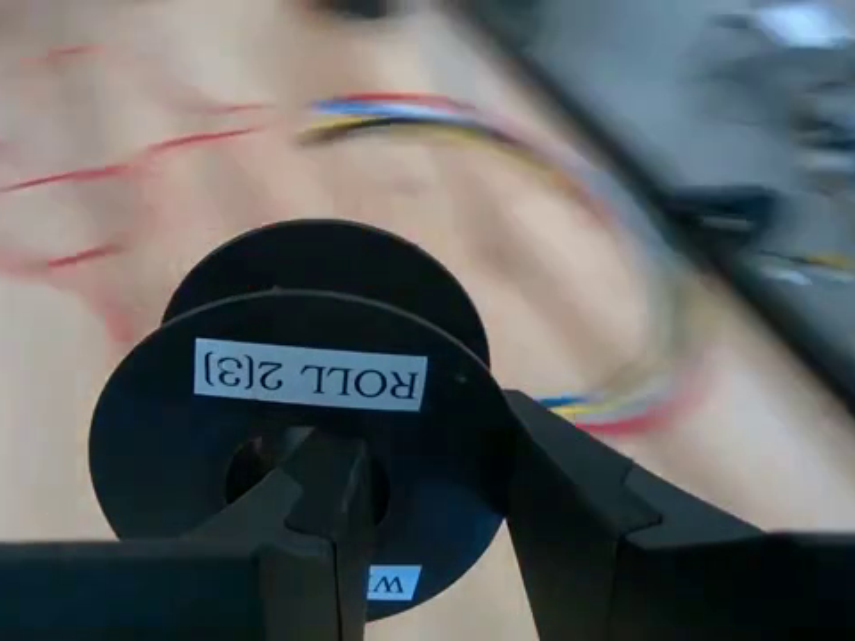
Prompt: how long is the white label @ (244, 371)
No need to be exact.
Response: 0.03 metres

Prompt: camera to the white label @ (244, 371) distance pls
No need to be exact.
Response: 0.09 metres

